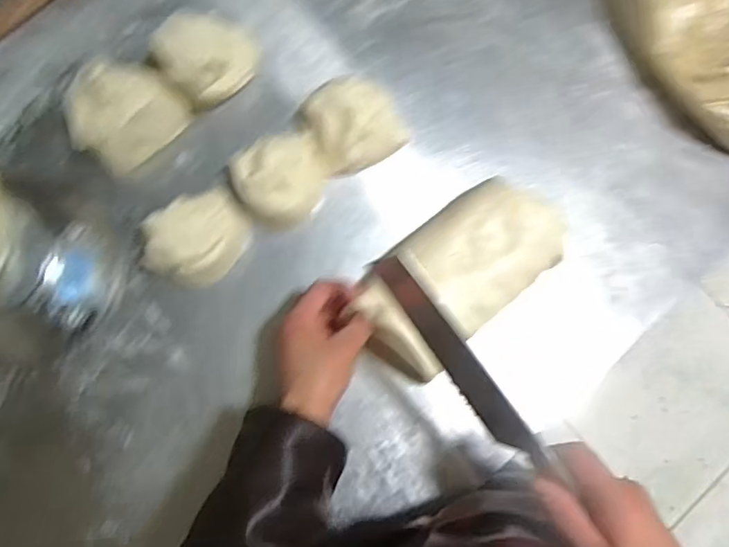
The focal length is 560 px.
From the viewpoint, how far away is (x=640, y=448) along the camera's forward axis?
4.209 ft

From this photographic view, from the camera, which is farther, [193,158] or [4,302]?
[193,158]

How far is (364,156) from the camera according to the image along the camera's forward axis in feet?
1.830

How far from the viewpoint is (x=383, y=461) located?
21.32 inches

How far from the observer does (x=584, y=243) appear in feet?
1.966

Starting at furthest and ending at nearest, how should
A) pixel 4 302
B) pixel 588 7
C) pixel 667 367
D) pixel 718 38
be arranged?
pixel 667 367, pixel 588 7, pixel 718 38, pixel 4 302

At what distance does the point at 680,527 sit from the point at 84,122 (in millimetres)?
1457

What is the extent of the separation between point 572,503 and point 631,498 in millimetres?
38

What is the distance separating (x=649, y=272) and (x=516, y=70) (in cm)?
26.1

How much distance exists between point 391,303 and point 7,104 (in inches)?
17.39

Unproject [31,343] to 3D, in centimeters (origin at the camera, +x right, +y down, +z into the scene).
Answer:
(-32.0, 6.7, 53.7)

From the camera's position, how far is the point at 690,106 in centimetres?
57.8

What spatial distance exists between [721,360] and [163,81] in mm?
1342

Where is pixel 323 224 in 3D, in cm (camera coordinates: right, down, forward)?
(-4.1, -4.9, 55.8)

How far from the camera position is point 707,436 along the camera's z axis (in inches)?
51.65

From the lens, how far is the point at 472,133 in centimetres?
62.0

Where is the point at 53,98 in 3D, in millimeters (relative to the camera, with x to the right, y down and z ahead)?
(-314, -176, 564)

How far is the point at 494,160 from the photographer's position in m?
0.615

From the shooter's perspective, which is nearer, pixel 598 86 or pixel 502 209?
pixel 502 209

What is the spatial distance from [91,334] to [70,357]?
1.09 inches

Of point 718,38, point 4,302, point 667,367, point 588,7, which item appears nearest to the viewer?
point 4,302

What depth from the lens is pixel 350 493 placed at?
20.96 inches

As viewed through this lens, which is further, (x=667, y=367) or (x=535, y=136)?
(x=667, y=367)
